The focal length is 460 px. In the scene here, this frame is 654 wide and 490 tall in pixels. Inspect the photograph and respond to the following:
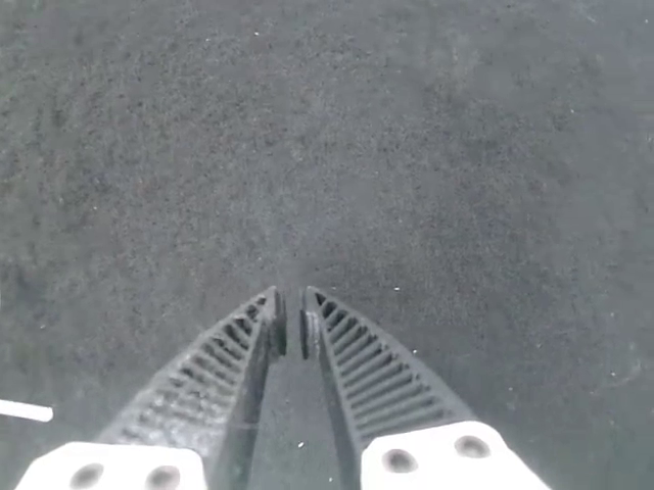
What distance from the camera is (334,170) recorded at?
6.89 inches

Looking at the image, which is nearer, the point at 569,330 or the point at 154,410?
the point at 154,410

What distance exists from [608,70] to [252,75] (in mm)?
146

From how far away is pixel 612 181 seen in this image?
17.7cm

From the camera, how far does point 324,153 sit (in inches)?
6.97

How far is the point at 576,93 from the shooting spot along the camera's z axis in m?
0.187

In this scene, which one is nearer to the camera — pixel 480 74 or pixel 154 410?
pixel 154 410

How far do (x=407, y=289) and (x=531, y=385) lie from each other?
5.2 centimetres

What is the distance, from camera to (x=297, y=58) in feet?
0.618

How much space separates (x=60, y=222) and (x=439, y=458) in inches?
5.96

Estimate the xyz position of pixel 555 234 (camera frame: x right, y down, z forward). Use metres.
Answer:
(0.087, -0.003, 0.171)

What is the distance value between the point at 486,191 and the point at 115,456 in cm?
14.9

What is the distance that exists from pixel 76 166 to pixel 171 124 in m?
0.038

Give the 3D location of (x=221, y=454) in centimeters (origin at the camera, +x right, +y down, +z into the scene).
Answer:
(-1.7, 3.7, 8.0)

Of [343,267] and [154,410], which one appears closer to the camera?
[154,410]

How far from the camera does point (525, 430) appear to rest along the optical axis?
15.2cm

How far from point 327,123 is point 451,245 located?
6.7 cm

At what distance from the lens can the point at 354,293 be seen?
0.532 ft

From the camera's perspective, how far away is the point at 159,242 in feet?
0.544

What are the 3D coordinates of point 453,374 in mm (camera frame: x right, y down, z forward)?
(45, 45, 156)

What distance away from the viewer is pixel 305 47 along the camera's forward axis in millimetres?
190
